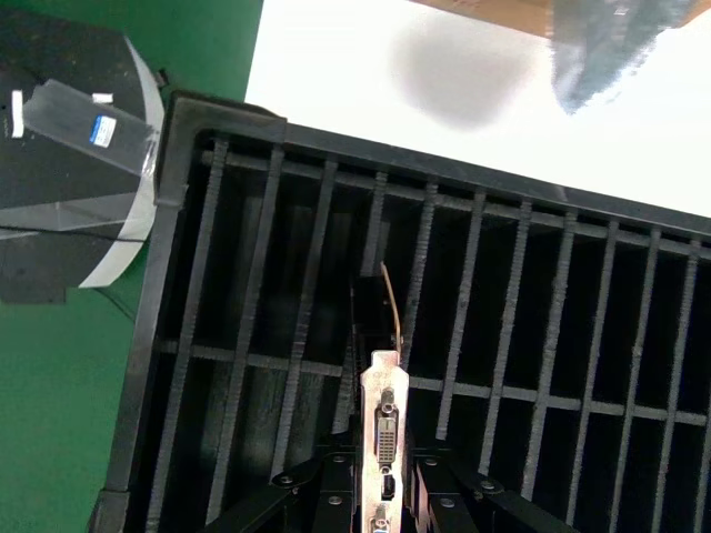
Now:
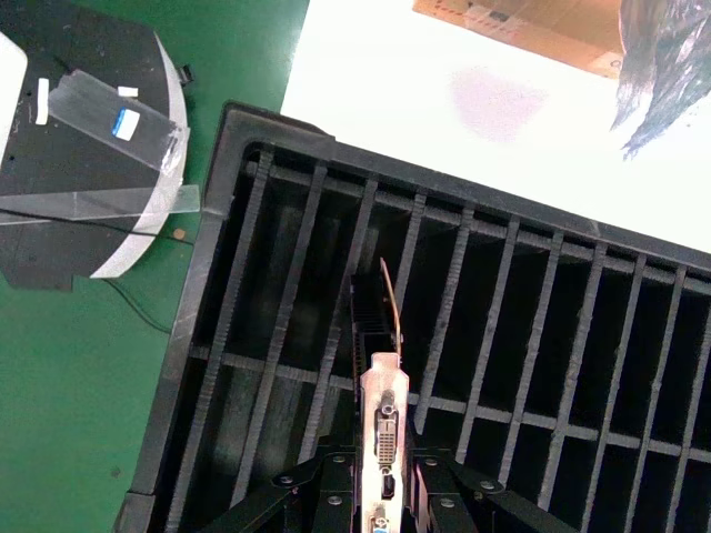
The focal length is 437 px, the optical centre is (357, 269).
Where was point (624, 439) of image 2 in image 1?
[608, 406]
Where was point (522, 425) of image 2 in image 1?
[502, 399]
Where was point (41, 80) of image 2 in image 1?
[15, 93]
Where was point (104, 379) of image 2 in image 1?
[104, 388]
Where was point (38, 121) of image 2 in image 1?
[14, 134]
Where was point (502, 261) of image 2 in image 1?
[470, 234]
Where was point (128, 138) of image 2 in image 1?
[106, 144]
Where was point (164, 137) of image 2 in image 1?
[142, 141]
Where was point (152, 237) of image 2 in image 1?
[140, 243]
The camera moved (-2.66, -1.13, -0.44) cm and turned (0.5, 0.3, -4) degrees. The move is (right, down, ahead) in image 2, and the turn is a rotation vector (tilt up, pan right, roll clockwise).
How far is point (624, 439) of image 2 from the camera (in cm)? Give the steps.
In image 1: (608, 406)
Lens distortion: small
Corrected for the turn = (608, 406) rotated by (-0.5, -0.3, 4) degrees = (595, 427)
Disparity in x = 595 - 624 = -29 px
Pixels from centre = 595 - 357 = 238 px
Depth = (focal length * move right - pixels from centre * move ahead) / disparity = (437 * (-2.66) - 238 * (-0.44)) / (-29) = (-1162.42 - (-104.72)) / (-29) = -1057.7 / (-29) = 36.5 cm
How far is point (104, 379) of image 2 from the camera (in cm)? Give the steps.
In image 1: (104, 388)
Lens distortion: small
Corrected for the turn = (104, 388) rotated by (-0.5, -0.3, 4) degrees = (92, 374)
Disparity in x = 92 - 104 = -12 px
Pixels from centre = 92 - 357 = -265 px
Depth = (focal length * move right - pixels from centre * move ahead) / disparity = (437 * (-2.66) - (-265) * (-0.44)) / (-12) = (-1162.42 - 116.6) / (-12) = -1279.02 / (-12) = 106.6 cm
